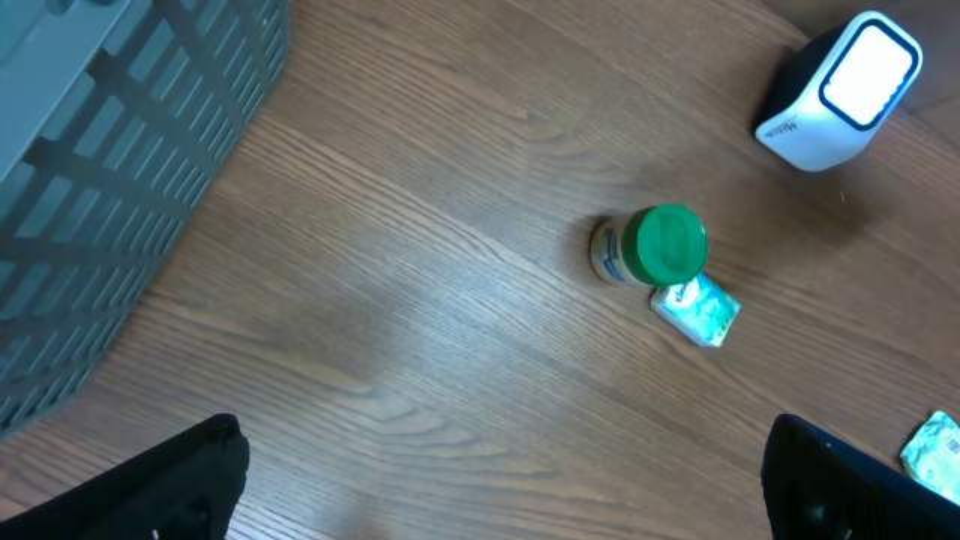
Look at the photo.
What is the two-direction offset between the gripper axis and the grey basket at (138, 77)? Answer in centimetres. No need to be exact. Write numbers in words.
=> Fourteen centimetres left / six centimetres up
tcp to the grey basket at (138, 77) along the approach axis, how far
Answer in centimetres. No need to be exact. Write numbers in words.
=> Thirteen centimetres
